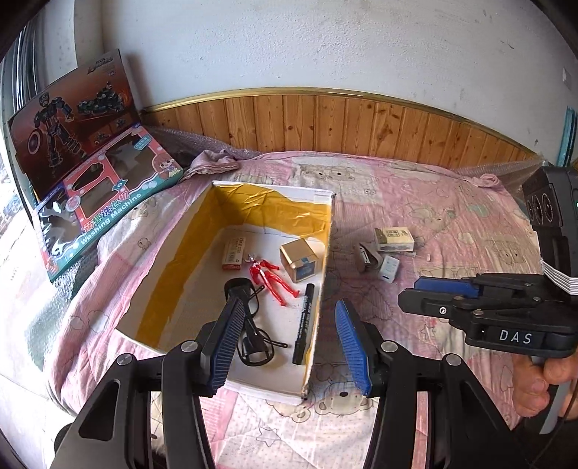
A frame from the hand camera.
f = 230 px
### Farther one, the surface at (x=364, y=100) or the surface at (x=188, y=245)?
surface at (x=364, y=100)

### Which of these two is further from the camera: the surface at (x=350, y=397), the surface at (x=187, y=227)?
surface at (x=187, y=227)

### Now find how far the surface at (x=187, y=227) is from the surface at (x=188, y=245). I need it in cm.
3

